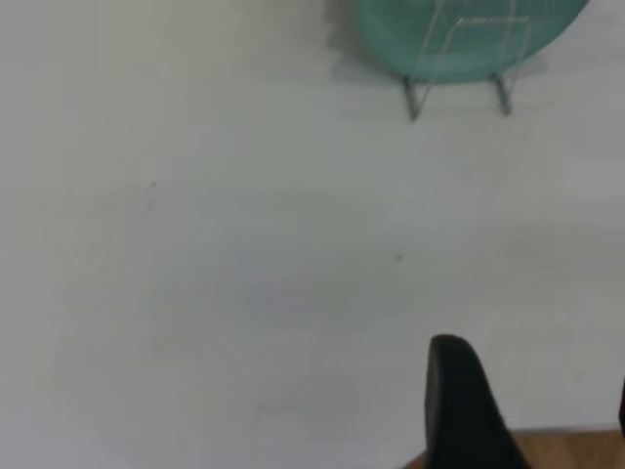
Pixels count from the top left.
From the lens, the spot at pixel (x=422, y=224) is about 46.1 centimetres away.
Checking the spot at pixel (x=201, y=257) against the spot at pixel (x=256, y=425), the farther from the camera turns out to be the spot at pixel (x=201, y=257).
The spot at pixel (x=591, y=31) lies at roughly 55.5 centimetres from the camera.
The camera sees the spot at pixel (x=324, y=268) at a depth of 44.3 centimetres.
